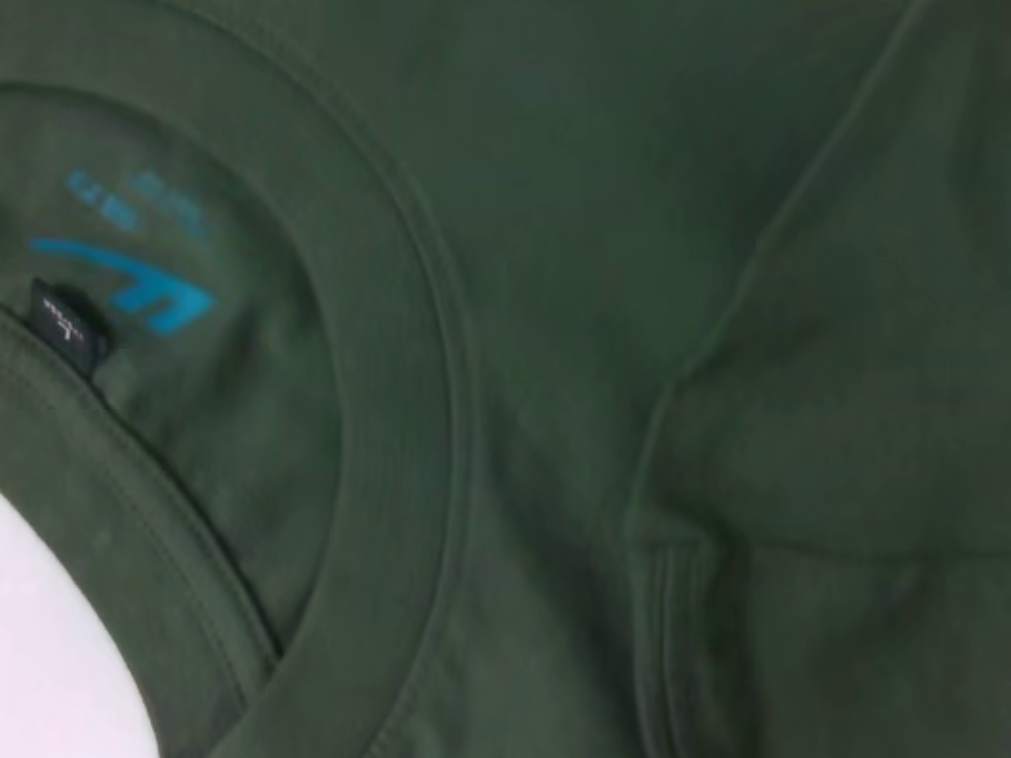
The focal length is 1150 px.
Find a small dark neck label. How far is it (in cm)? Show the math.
Location: (61, 319)
Opposite edges: (31, 291), (105, 357)
Apparent span = sqrt((105 - 31)**2 + (357 - 291)**2) = 99 px
Actual span ~ 1.9 cm
Distance = focal length * actual span / apparent span = 1150 * 1.9 / 99 = 22.1 cm
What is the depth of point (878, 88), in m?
0.188
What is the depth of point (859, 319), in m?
0.190
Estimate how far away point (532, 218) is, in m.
0.204
